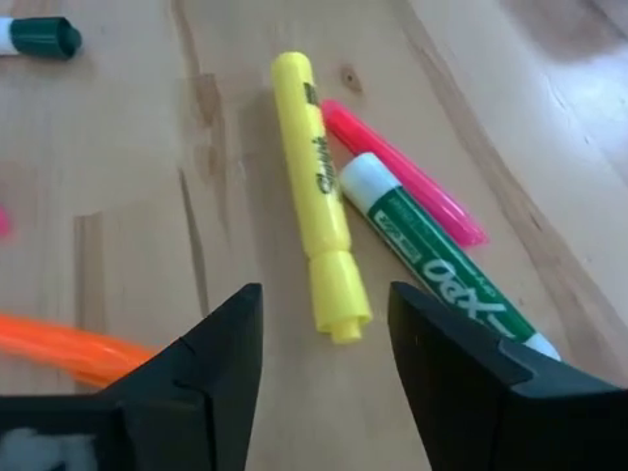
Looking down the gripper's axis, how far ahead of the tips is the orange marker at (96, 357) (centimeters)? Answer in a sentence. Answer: The axial distance from the jaws to the orange marker at (96, 357) is 1.4 centimetres.
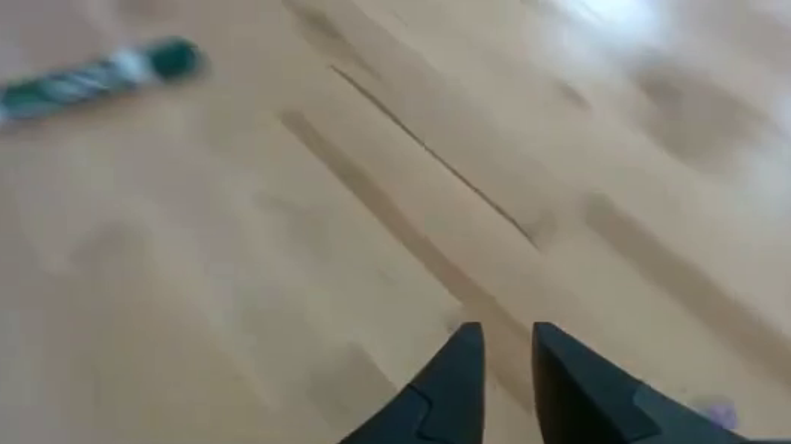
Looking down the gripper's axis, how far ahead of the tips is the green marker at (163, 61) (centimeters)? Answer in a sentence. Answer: The axial distance from the jaws to the green marker at (163, 61) is 19.9 centimetres.
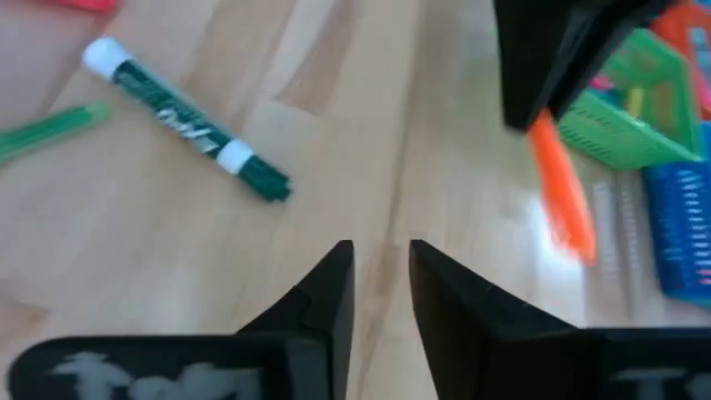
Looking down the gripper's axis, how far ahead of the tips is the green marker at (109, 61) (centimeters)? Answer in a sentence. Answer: The axial distance from the jaws to the green marker at (109, 61) is 9.1 centimetres.
